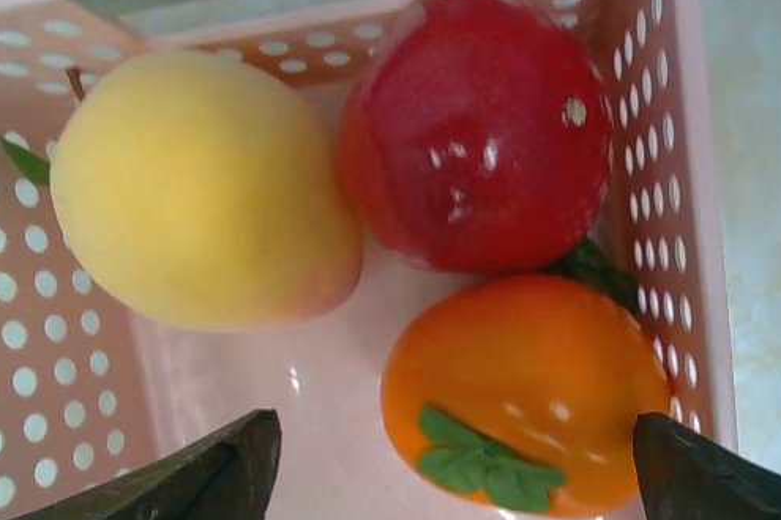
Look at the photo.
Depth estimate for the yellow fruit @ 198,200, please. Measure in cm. Around 15.5 cm.
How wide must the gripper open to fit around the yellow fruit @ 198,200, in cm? Roughly 7.4 cm.
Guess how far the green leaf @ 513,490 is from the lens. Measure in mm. The camera is 168 mm from the green leaf @ 513,490.
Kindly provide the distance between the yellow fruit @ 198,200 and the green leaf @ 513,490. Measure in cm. Just about 11.2 cm.
